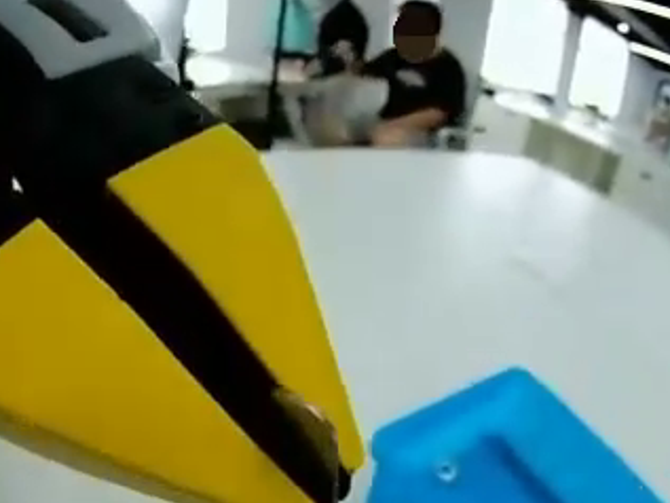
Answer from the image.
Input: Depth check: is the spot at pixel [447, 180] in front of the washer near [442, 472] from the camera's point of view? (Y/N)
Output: N
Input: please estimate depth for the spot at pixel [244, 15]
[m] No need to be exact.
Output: around 3.53 metres
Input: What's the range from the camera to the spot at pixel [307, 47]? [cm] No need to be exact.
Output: around 173 centimetres
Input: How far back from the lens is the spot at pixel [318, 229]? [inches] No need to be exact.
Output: around 21 inches
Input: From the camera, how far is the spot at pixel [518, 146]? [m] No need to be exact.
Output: around 2.92 metres
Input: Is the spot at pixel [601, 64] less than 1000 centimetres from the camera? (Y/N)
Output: Y
